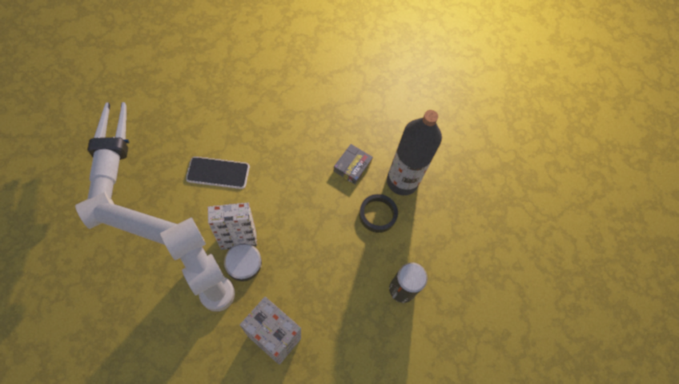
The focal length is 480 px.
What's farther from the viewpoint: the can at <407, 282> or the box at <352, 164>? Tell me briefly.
That would be the box.

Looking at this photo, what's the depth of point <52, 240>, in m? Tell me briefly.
1.15 m.

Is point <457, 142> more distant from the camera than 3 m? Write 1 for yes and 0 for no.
0

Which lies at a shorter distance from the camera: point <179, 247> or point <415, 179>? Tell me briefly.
It looks like point <179, 247> is nearer.

